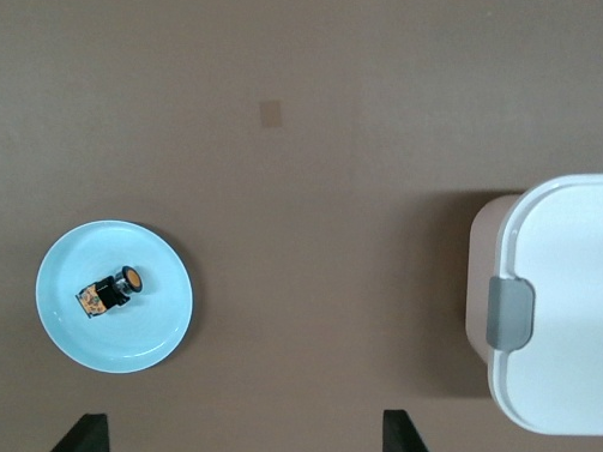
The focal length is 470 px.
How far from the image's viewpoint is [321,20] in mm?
525

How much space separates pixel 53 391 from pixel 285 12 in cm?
53.6

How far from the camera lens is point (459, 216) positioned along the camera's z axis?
1.812ft

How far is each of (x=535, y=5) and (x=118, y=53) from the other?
466 millimetres

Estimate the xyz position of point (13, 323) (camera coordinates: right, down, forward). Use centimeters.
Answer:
(-35.7, 12.0, 55.0)

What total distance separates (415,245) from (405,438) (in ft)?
1.447

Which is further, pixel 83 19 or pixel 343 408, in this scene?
pixel 343 408

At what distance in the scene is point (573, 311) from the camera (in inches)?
16.06

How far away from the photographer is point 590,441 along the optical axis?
585 mm

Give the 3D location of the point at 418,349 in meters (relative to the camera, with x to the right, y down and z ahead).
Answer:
(0.143, 0.151, 0.568)

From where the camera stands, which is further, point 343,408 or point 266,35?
point 343,408

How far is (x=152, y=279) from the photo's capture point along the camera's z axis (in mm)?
546

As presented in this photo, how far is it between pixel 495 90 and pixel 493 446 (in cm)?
43.4

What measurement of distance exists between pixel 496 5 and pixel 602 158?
0.694 ft

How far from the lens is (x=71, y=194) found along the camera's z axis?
0.536 metres

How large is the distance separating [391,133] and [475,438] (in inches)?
15.45

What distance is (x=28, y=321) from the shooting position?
0.551 meters

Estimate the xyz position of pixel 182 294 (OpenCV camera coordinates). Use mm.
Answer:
(-141, 81, 543)

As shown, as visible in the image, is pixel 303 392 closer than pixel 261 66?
No

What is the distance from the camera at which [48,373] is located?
1.832 feet

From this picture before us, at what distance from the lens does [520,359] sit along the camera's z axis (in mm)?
411
